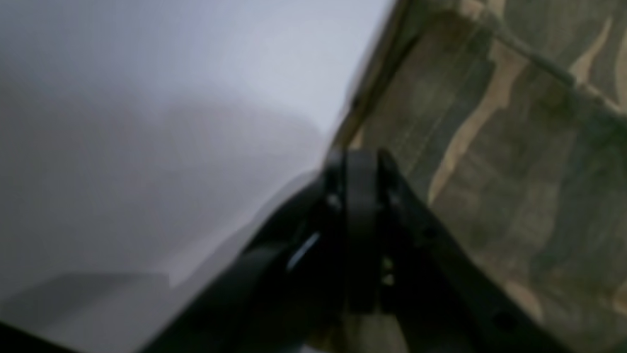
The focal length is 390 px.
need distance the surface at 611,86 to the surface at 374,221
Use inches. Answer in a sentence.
The actual distance between the surface at 611,86 and the surface at 374,221 is close to 4.1 inches.
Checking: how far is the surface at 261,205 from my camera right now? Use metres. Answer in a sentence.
The distance from the camera to the surface at 261,205 is 0.129 metres.
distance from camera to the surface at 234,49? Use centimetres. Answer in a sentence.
The distance between the lens and the surface at 234,49 is 13.7 centimetres.
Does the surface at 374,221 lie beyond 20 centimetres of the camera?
nope
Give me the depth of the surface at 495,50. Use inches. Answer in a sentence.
The surface at 495,50 has a depth from the camera of 4.9 inches.
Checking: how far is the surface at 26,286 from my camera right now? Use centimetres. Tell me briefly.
The surface at 26,286 is at a depth of 13.1 centimetres.
